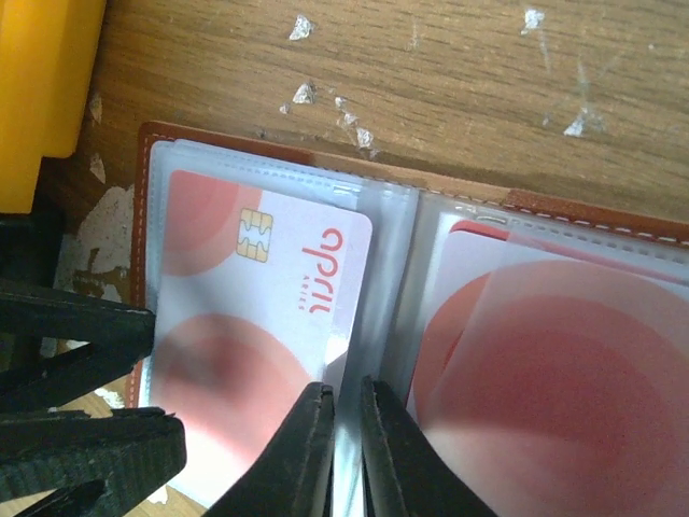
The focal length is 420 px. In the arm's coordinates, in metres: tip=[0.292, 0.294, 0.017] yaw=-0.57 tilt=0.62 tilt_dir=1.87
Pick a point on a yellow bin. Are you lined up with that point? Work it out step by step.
Yellow bin: pixel (48, 37)
Spot straight below the gripper: (348, 405)
Error right in the image ~ -0.070 m
Error up in the image ~ 0.087 m
Image right, in the arm's axes = (cos(yaw), sin(yaw)) = (cos(-0.57), sin(-0.57)) = (0.842, -0.540)
Image up, in the arm's axes = (-sin(yaw), cos(yaw)) = (0.540, 0.842)
Move = error right * image right + error up * image up = -0.070 * (0.842, -0.540) + 0.087 * (0.540, 0.842) = (-0.012, 0.111) m
New position = tip + move = (0.292, 0.294) + (-0.012, 0.111) = (0.280, 0.405) m
Length of the move = sqrt((-0.012)**2 + 0.111**2) = 0.112 m
Lined up (within 0.02 m)? 0.112 >= 0.02, so no
